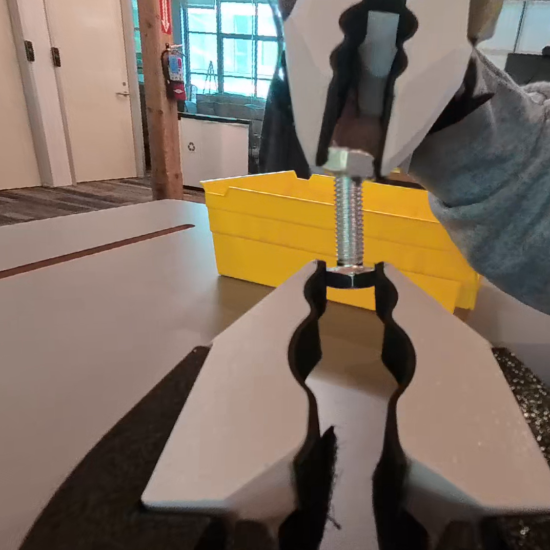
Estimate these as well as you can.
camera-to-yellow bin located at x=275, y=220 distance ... 423 mm
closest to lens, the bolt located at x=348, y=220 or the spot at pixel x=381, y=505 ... the bolt located at x=348, y=220
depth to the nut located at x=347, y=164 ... 124 mm
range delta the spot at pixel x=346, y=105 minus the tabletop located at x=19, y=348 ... -119 mm
